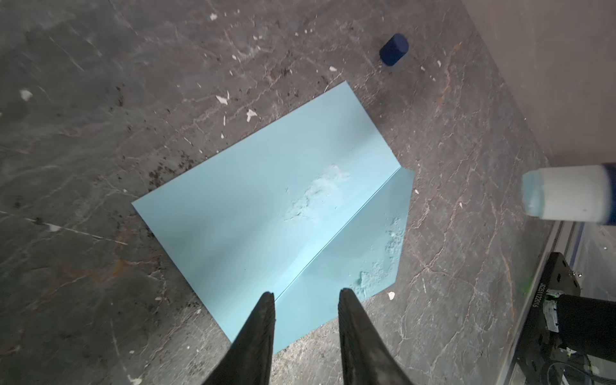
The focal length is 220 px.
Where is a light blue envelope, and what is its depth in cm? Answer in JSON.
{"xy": [283, 218], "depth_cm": 17.6}
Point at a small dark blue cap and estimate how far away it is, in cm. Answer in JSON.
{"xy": [394, 48], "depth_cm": 26.0}
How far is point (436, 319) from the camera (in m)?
0.221
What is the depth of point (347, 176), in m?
0.212
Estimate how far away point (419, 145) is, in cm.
27.0
